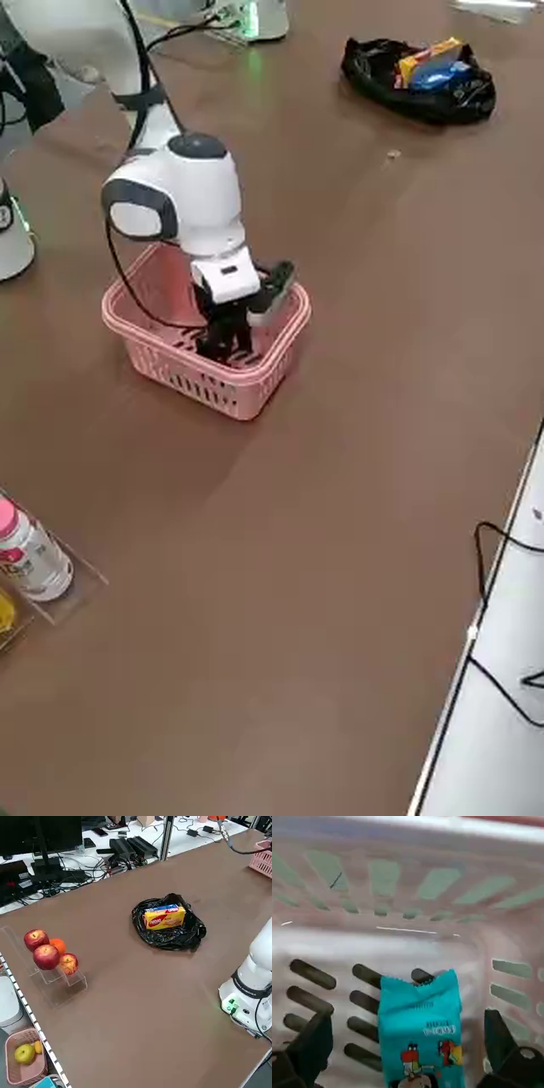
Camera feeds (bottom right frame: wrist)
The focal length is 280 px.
Query: Seen from my wrist camera, is the teal packet near (420, 1029) above or below my line, and how far in inches?
Result: Down: 0.5 inches.
Query: How far forward along the gripper's axis does the teal packet near (420, 1029) sit relative to the gripper's fingertips in inches?
Result: 0.3 inches.
Query: Which way is the teal packet near (420, 1029) from the fingertips, left or right, and how far in inches?
Result: Right: 0.2 inches.
